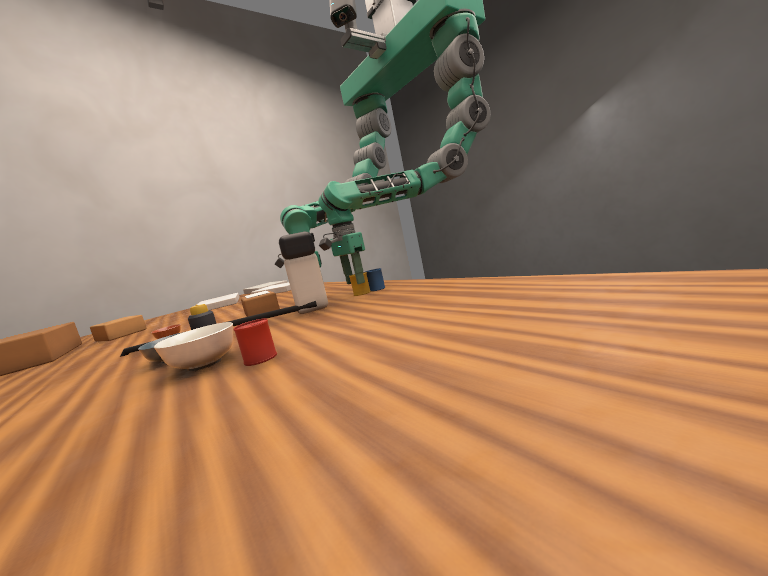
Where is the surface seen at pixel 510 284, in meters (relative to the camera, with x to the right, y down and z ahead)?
(0.259, -0.007, 0.644)

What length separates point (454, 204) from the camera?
272.9 centimetres

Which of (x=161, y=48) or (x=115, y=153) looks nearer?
(x=115, y=153)

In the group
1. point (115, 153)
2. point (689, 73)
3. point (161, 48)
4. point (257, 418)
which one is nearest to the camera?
point (257, 418)

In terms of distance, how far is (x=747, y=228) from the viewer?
145.6 cm

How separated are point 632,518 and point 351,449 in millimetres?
165

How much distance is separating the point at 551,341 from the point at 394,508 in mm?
250

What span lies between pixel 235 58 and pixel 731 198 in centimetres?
292.2

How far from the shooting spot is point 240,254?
83.91 inches

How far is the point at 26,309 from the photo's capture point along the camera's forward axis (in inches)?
61.24

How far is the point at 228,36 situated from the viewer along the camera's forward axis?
208.6 centimetres

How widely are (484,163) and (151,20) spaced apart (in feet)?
7.512

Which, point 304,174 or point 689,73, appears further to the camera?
point 304,174

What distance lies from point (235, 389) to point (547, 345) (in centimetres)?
37.5

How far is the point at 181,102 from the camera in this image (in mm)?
1932

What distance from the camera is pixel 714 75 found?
141.4 centimetres

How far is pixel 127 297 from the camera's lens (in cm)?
178.3

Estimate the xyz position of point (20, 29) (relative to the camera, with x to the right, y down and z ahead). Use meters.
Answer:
(-1.782, -1.267, 1.542)

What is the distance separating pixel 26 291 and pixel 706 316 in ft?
7.983

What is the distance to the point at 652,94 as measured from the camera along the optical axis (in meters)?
1.587

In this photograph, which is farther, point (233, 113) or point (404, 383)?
point (233, 113)

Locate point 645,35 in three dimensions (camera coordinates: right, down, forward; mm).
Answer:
(1290, -1245, 1552)

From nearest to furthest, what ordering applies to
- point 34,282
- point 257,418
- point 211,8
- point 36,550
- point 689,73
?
point 36,550 → point 257,418 → point 689,73 → point 34,282 → point 211,8
